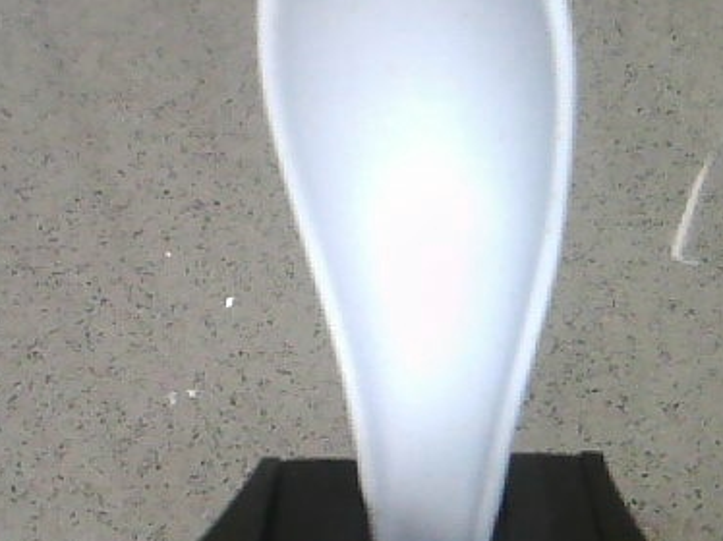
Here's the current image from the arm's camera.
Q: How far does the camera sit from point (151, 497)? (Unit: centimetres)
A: about 38.3 cm
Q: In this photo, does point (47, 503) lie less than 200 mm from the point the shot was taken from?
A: no
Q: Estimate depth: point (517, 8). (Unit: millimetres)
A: about 108 mm
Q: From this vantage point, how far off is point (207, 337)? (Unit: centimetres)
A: about 42.1 cm
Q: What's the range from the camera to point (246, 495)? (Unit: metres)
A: about 0.103 m
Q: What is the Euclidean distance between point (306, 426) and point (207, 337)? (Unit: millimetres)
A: about 62 mm
